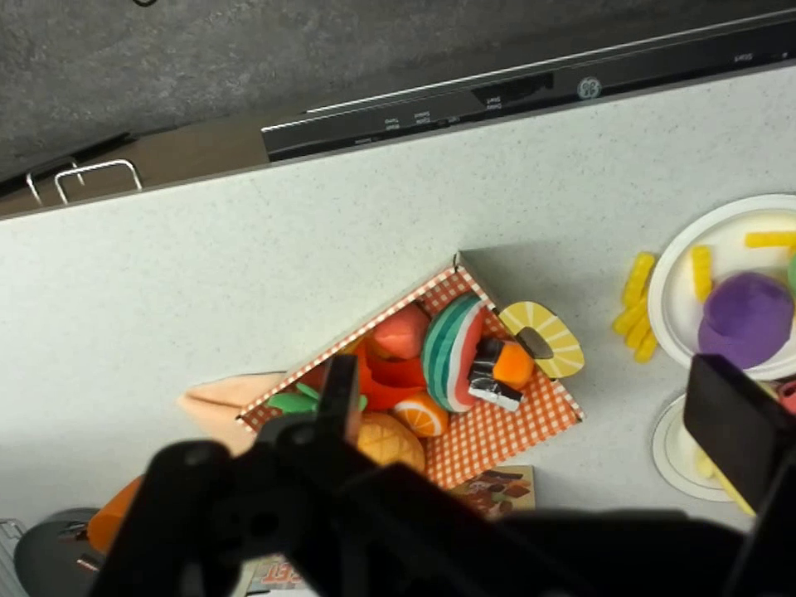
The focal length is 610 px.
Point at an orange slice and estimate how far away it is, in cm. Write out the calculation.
Pixel: (422, 414)
Edge pixels: (405, 399), (442, 433)
Apparent span = sqrt((442 - 405)^2 + (433 - 399)^2) = 50 px
Actual span: about 5.3 cm
Depth = focal length * actual span / apparent span = 610 * 5.3 / 50 = 64.7 cm
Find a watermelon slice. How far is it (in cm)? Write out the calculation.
Pixel: (448, 348)
Edge pixels: (422, 348), (475, 354)
Apparent span = sqrt((475 - 422)^2 + (354 - 348)^2) = 53 px
Actual span: about 4.9 cm
Depth = focal length * actual span / apparent span = 610 * 4.9 / 53 = 56.4 cm
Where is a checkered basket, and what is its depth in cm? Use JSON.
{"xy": [506, 435], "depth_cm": 56.5}
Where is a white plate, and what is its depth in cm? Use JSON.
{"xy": [660, 291], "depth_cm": 53.3}
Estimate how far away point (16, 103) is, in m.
1.459
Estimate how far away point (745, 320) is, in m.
0.487
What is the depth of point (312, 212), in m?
0.576
